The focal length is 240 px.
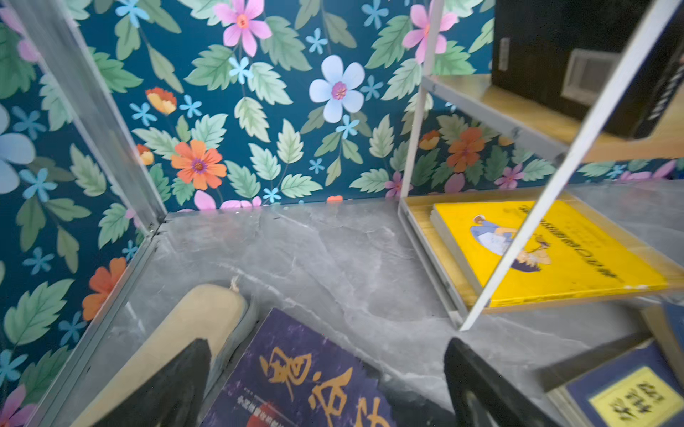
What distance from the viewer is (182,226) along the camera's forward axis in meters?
0.408

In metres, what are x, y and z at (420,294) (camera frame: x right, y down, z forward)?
(0.120, 0.094, 0.308)

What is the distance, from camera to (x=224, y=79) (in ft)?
1.151

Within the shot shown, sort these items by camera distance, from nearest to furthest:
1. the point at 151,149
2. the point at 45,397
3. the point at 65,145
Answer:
the point at 45,397, the point at 65,145, the point at 151,149

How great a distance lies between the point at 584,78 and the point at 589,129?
0.060 metres

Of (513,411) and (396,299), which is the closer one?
(513,411)

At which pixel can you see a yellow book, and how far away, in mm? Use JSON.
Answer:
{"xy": [547, 254], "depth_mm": 291}

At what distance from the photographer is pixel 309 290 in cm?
31.4

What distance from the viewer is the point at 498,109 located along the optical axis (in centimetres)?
19.1

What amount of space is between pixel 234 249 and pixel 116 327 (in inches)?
6.14

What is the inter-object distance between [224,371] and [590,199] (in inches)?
26.74

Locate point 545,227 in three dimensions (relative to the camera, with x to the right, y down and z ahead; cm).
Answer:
(29.8, 1.5, 32.6)

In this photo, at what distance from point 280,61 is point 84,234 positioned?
35.9cm

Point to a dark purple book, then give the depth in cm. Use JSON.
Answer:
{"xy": [285, 388], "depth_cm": 21.1}

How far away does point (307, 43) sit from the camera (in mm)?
338

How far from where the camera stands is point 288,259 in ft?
1.157

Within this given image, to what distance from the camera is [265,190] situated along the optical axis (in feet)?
1.518

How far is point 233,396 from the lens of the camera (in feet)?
0.676

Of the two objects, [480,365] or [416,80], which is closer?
[480,365]
